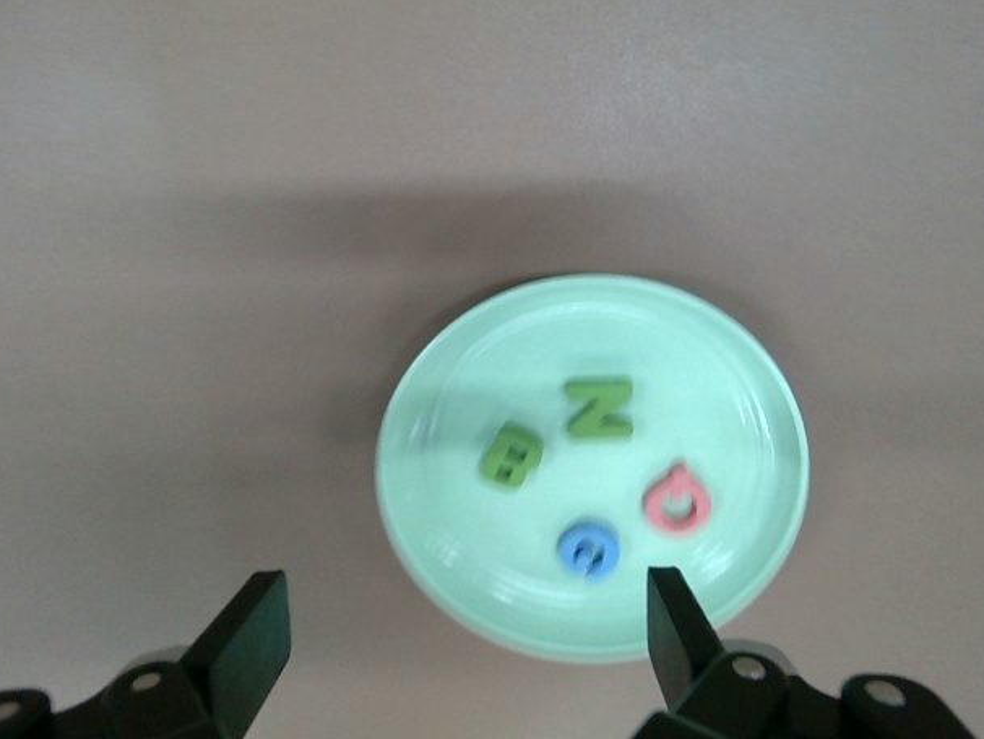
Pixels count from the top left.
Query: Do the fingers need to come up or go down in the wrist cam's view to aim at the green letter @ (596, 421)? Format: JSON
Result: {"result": "up"}
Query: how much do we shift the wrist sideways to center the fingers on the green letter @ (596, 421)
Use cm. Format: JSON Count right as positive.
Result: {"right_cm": 5.4}
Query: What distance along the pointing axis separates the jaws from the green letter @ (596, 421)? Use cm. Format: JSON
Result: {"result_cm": 14.0}
